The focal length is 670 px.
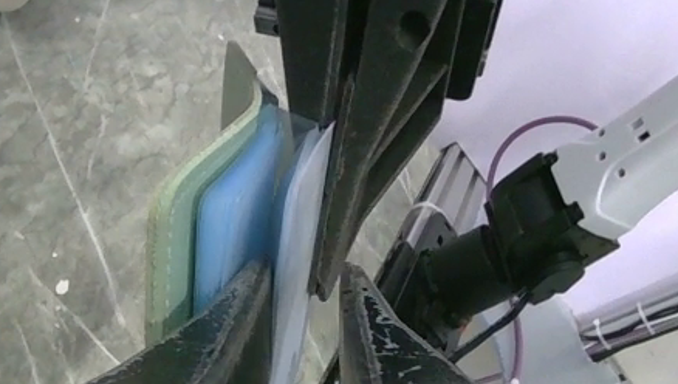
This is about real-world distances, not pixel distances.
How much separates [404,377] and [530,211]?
0.414m

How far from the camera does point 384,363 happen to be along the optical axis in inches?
3.47

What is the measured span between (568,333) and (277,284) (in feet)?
2.349

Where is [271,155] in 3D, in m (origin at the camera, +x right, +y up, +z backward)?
(-0.015, 0.008, -0.151)

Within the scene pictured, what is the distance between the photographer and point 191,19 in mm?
480

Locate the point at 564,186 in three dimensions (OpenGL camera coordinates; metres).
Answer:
(0.156, 0.004, -0.463)

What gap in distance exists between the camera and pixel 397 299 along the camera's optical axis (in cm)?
50.0

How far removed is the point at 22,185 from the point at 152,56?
151 millimetres

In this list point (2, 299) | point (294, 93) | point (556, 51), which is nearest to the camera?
point (294, 93)

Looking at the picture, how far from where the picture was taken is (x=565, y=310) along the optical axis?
2.707ft

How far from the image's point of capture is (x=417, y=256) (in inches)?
21.94

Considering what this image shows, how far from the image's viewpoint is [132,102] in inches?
15.13

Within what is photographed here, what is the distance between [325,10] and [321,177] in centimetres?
4.3

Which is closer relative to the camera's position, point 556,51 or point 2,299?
point 2,299

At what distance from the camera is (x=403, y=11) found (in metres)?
0.157

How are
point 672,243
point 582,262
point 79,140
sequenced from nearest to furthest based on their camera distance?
point 79,140, point 582,262, point 672,243

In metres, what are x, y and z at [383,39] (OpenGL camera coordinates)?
(0.011, 0.037, -0.161)

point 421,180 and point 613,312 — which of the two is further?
point 613,312

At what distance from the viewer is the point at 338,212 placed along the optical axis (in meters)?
0.180

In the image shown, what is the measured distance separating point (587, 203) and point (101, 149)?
30.9 cm

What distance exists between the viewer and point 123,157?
358mm

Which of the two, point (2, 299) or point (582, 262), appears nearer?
point (2, 299)

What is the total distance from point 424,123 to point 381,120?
0.167ft
